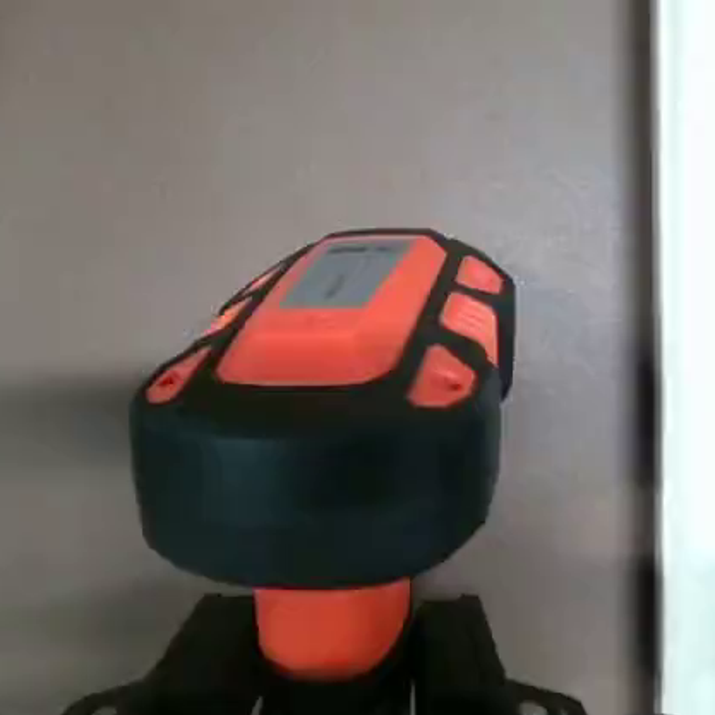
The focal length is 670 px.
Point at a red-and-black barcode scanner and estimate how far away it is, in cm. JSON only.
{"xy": [316, 441], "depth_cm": 8.2}
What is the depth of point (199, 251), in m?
0.196
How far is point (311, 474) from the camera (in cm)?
8.3
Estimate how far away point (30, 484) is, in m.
0.208
